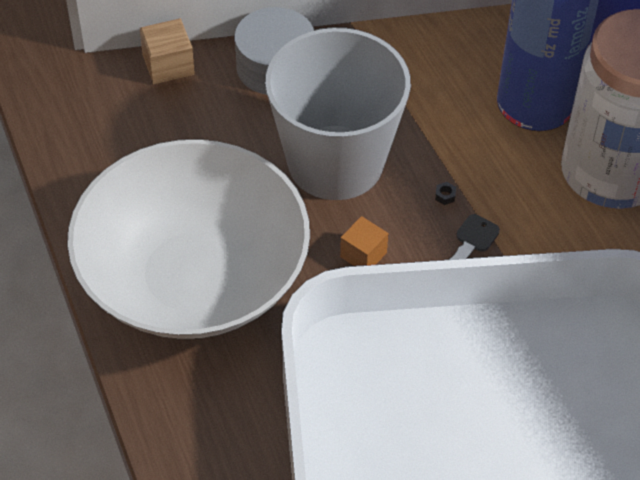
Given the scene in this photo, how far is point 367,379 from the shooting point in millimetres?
906

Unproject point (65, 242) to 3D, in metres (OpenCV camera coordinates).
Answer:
(-0.162, 0.002, 0.967)

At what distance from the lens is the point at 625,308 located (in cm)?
93.8

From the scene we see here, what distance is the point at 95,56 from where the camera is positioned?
106.2 centimetres

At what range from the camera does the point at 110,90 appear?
1043 millimetres

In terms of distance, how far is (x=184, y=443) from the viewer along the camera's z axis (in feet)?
2.90

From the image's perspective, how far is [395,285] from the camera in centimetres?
91.3

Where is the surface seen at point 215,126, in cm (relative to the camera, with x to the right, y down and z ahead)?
(-7.1, -7.7, 102.5)

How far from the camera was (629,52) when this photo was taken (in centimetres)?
90.1

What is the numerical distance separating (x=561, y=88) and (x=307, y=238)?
8.05 inches

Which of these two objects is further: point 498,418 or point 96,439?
point 96,439

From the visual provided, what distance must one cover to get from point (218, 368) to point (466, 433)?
0.15 meters

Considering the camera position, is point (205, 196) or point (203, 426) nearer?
point (203, 426)

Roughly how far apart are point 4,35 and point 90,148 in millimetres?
124

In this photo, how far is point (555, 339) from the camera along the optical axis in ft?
3.03

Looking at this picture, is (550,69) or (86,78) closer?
(550,69)

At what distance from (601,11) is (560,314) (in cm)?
23.2
